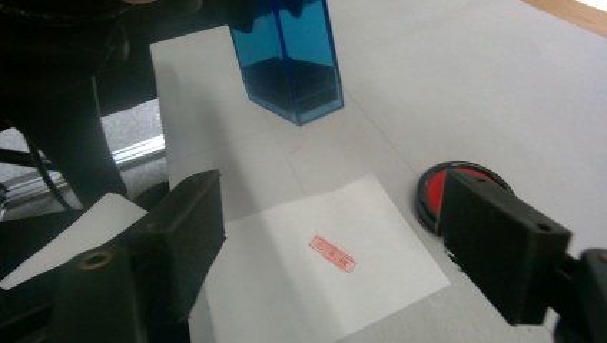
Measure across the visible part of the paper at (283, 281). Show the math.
Actual span ≈ 15.1 cm
Endpoints: (209, 306), (415, 237)
Span in pixels = √((415 - 209)² + (306 - 237)²) = 217 px
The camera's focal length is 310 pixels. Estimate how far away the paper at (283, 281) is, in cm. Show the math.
Distance from the camera = focal length × actual span / span in pixels = 310 × 15.1 / 217 = 21.6 cm
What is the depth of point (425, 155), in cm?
27.0
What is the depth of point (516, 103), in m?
0.30
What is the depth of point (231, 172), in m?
0.28
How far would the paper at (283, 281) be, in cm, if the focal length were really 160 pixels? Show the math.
Distance from the camera = focal length × actual span / span in pixels = 160 × 15.1 / 217 = 11.1 cm
